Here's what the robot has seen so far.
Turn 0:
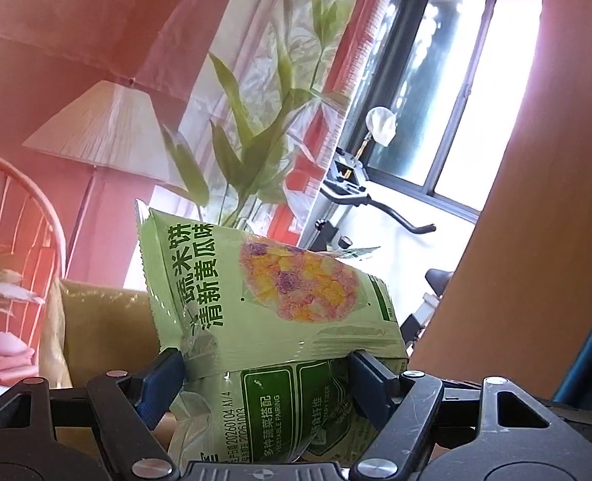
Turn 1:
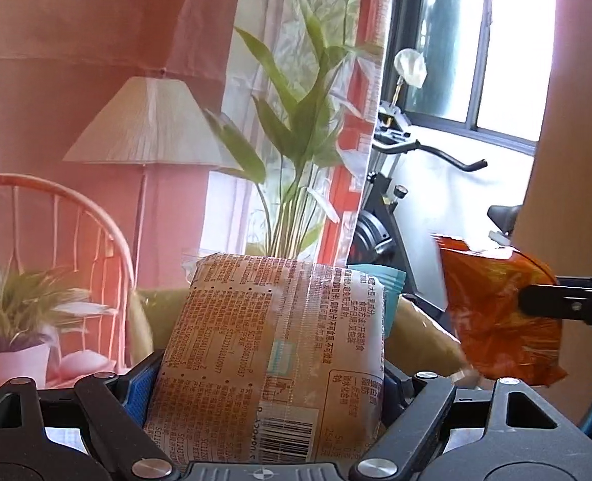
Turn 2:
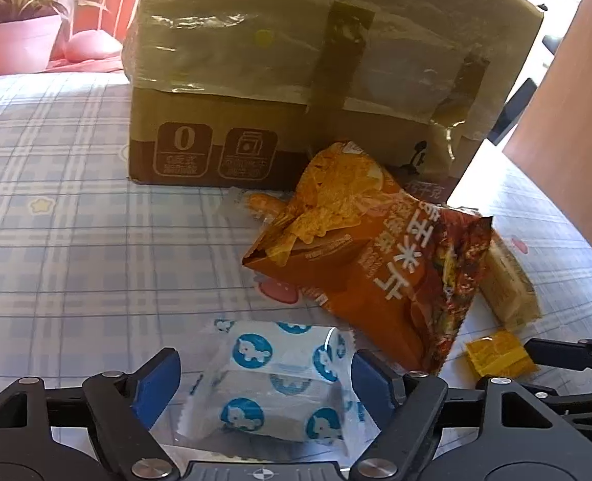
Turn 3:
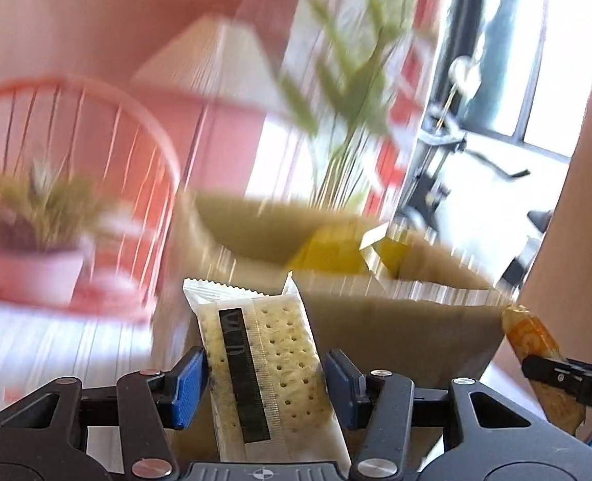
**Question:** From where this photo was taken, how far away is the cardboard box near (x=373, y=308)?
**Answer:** 24.1 centimeters

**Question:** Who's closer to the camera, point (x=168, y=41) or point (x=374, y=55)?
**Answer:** point (x=168, y=41)

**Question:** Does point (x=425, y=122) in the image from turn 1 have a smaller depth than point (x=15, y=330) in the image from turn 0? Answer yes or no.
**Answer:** no

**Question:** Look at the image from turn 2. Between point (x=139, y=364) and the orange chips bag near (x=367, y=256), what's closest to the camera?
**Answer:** point (x=139, y=364)

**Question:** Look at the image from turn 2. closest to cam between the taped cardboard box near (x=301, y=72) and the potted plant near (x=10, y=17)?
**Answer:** the taped cardboard box

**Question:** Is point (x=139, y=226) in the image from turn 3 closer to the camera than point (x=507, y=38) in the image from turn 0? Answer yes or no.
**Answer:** yes

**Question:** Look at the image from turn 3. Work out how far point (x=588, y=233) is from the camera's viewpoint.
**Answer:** 53.4 centimeters

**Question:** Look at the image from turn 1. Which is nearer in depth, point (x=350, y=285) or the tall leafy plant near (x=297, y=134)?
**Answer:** point (x=350, y=285)

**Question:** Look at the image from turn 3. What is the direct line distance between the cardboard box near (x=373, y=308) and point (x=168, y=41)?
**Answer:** 43.5 centimeters

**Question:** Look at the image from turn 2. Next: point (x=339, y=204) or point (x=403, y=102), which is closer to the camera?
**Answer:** point (x=339, y=204)

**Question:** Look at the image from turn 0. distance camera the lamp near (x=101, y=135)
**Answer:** 46.5 centimeters

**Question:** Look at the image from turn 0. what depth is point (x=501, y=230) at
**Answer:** 63.3 centimeters

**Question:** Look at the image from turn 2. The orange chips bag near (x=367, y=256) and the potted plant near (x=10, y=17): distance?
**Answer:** 52.4 centimeters

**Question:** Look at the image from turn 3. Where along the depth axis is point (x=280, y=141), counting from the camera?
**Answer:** 61.9 centimeters

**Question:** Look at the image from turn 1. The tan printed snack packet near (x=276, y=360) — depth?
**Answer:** 11.3 centimeters

